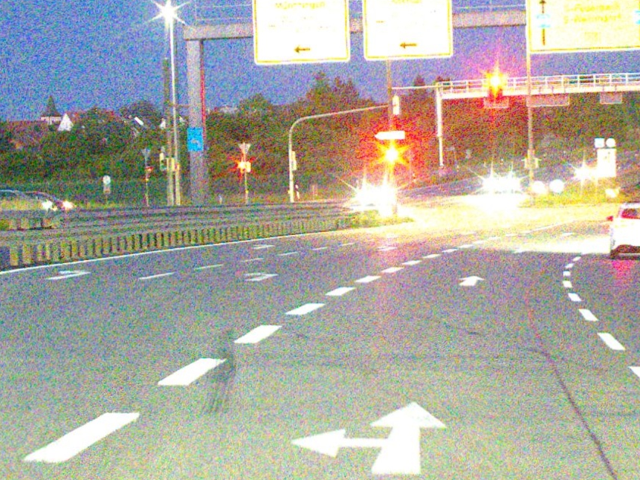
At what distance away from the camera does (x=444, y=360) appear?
23.6 metres

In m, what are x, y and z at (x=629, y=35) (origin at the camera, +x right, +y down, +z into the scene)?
(9.54, -6.26, 78.41)

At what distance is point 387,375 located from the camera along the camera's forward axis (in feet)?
70.6

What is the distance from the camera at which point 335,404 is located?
1861cm

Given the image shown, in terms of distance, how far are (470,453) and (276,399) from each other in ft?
13.1

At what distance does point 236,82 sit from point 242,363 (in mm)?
57198

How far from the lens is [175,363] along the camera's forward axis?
22.8m

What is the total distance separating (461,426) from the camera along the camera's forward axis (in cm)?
1679

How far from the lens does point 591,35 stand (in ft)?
258

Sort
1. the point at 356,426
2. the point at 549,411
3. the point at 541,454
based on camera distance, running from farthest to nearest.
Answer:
the point at 549,411 > the point at 356,426 > the point at 541,454

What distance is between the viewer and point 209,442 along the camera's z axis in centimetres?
1573

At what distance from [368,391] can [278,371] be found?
2.24m

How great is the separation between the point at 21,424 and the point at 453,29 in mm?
63215

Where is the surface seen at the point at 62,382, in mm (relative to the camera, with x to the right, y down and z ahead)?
(-2084, 1140, 20566)

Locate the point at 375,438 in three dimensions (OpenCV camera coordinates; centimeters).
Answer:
(34, 124, 1600)

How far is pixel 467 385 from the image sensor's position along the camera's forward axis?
795 inches

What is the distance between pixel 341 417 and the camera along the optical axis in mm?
17621

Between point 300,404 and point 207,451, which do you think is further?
point 300,404

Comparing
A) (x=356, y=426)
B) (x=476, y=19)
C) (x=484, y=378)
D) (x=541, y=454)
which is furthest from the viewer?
(x=476, y=19)

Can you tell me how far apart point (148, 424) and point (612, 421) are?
3133 millimetres

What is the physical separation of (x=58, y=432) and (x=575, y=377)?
6480 mm

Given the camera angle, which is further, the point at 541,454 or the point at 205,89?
the point at 205,89

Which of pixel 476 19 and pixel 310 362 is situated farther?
pixel 476 19
